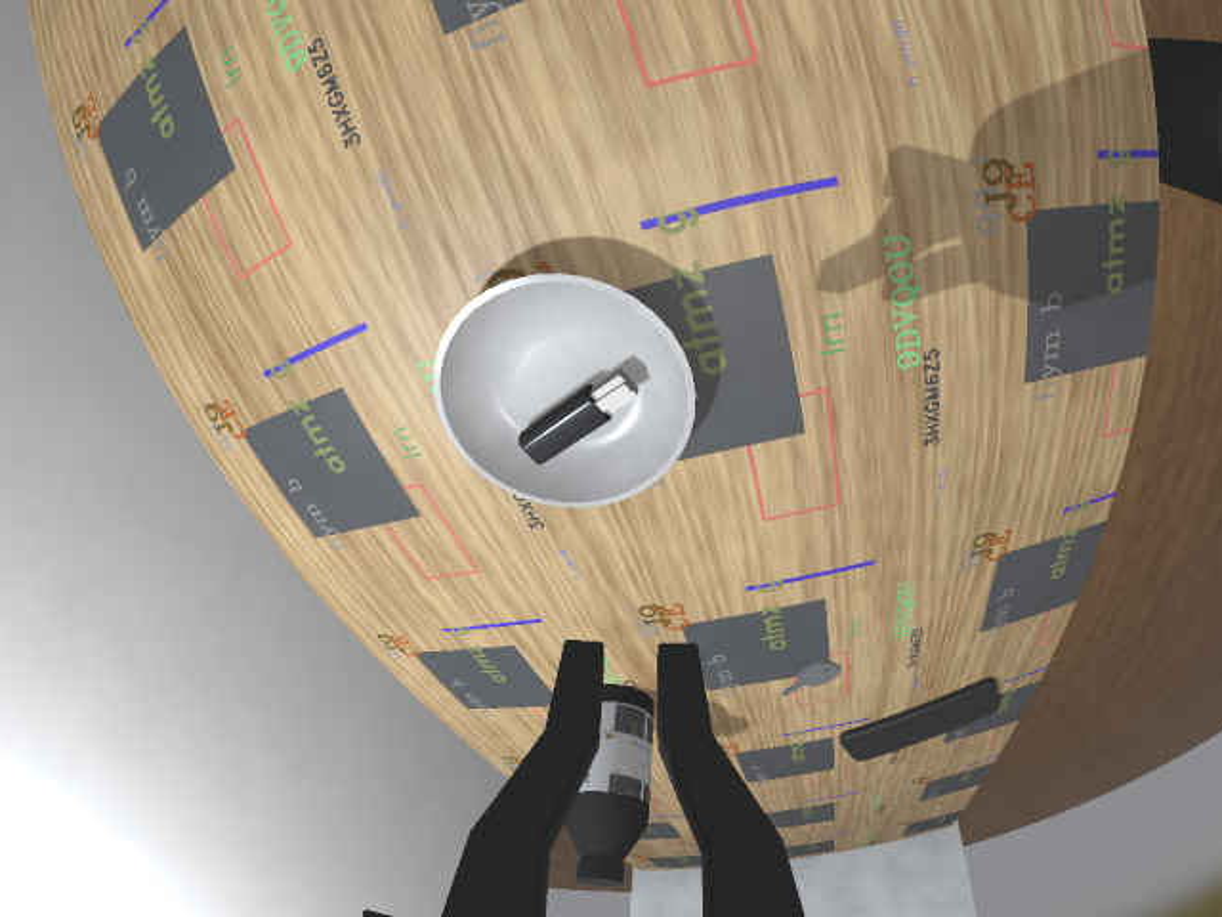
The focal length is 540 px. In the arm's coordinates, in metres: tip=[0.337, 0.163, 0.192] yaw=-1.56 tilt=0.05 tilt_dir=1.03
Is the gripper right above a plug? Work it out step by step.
Plug: pixel (577, 417)
Going straight down, the gripper lands at: (650, 396)
Gap right in the picture ≈ -0.028 m
Gap up in the picture ≈ -0.005 m
Picture right, in the arm's axes = (cos(yaw), sin(yaw)) = (cos(-1.56), sin(-1.56)) = (0.011, -1.000)
Picture up, in the arm's axes = (-sin(yaw), cos(yaw)) = (1.000, 0.011)
Move = gap right × picture right + gap up × picture up = -0.028 × (0.011, -1.000) + (-0.005) × (1.000, 0.011) = (-0.005, 0.028) m
Goal = tip + move = (0.337, 0.163) + (-0.005, 0.028) = (0.332, 0.191) m
Distance to move = √((-0.005)² + 0.028²) = 0.028 m
Lined up (within 0.02 m)? 0.028 ≥ 0.02, so no
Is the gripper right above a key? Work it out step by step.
Key: pixel (814, 675)
Going straight down, the gripper lands at: (650, 396)
Gap right in the picture ≈ 0.123 m
Gap up in the picture ≈ -0.209 m
Picture right, in the arm's axes = (cos(yaw), sin(yaw)) = (cos(-1.56), sin(-1.56)) = (0.011, -1.000)
Picture up, in the arm's axes = (-sin(yaw), cos(yaw)) = (1.000, 0.011)
Move = gap right × picture right + gap up × picture up = 0.123 × (0.011, -1.000) + (-0.209) × (1.000, 0.011) = (-0.208, -0.125) m
Goal = tip + move = (0.337, 0.163) + (-0.208, -0.125) = (0.129, 0.038) m
Distance to move = √((-0.208)² + (-0.125)²) = 0.243 m
Lined up (within 0.02 m)? 0.243 ≥ 0.02, so no
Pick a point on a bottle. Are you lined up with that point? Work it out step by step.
Bottle: pixel (613, 788)
Going straight down, the gripper lands at: (650, 396)
Gap right in the picture ≈ -0.010 m
Gap up in the picture ≈ -0.233 m
Picture right, in the arm's axes = (cos(yaw), sin(yaw)) = (cos(-1.56), sin(-1.56)) = (0.011, -1.000)
Picture up, in the arm's axes = (-sin(yaw), cos(yaw)) = (1.000, 0.011)
Move = gap right × picture right + gap up × picture up = -0.010 × (0.011, -1.000) + (-0.233) × (1.000, 0.011) = (-0.233, 0.007) m
Goal = tip + move = (0.337, 0.163) + (-0.233, 0.007) = (0.104, 0.170) m
Distance to move = √((-0.233)² + 0.007²) = 0.233 m
Lined up (within 0.02 m)? 0.233 ≥ 0.02, so no
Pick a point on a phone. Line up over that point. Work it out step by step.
Phone: pixel (923, 721)
Going straight down, the gripper lands at: (650, 396)
Gap right in the picture ≈ 0.244 m
Gap up in the picture ≈ -0.287 m
Picture right, in the arm's axes = (cos(yaw), sin(yaw)) = (cos(-1.56), sin(-1.56)) = (0.011, -1.000)
Picture up, in the arm's axes = (-sin(yaw), cos(yaw)) = (1.000, 0.011)
Move = gap right × picture right + gap up × picture up = 0.244 × (0.011, -1.000) + (-0.287) × (1.000, 0.011) = (-0.284, -0.247) m
Goal = tip + move = (0.337, 0.163) + (-0.284, -0.247) = (0.053, -0.084) m
Distance to move = √((-0.284)² + (-0.247)²) = 0.376 m
Lined up to begin with (within 0.02 m)? 0.376 ≥ 0.02, so no
